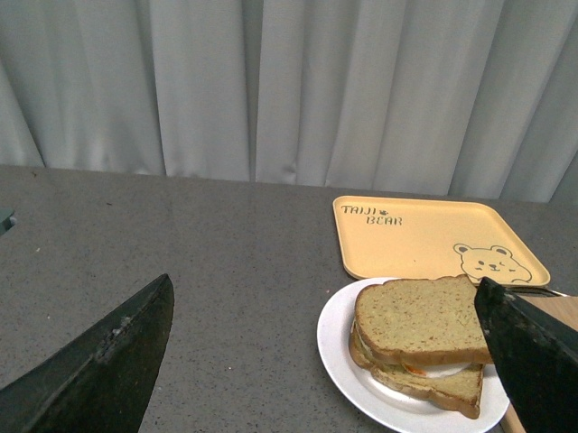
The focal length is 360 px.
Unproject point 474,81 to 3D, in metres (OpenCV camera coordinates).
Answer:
(0.324, -0.245, 0.623)

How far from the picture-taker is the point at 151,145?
730 mm

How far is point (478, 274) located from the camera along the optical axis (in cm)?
54.0

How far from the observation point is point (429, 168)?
72.1cm

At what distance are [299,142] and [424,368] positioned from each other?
18.49 inches

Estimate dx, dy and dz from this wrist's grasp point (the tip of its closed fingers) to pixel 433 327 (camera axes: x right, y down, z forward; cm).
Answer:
(13.5, 8.8, 25.8)

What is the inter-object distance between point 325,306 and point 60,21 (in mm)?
638

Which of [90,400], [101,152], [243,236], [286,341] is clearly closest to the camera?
[90,400]

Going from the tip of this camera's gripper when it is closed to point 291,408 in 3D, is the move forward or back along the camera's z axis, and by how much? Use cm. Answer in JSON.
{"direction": "forward", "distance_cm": 25.1}

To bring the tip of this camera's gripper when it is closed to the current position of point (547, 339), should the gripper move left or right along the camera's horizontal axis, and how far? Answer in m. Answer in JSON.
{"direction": "right", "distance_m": 0.044}

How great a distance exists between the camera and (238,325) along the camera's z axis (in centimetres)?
43.6

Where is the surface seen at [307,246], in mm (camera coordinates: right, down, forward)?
(30, 40, 578)

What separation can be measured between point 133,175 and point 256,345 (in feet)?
1.64

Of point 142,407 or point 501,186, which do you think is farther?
point 501,186

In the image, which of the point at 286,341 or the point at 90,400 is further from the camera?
the point at 286,341

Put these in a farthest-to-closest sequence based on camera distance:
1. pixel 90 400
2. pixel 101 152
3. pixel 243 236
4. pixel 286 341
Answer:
pixel 101 152
pixel 243 236
pixel 286 341
pixel 90 400

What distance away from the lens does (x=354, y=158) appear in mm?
704

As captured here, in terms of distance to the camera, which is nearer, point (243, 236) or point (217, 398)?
point (217, 398)

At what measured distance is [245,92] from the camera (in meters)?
0.65

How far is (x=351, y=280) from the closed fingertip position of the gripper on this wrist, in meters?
0.43

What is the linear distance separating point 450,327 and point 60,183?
28.54 inches

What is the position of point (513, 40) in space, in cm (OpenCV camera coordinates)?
(37.7, -30.5, 59.9)

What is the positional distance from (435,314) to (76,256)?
0.49 meters

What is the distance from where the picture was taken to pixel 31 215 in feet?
2.00

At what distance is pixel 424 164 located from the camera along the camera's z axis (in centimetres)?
71.6

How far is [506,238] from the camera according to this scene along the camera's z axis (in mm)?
626

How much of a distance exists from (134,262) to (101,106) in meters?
0.33
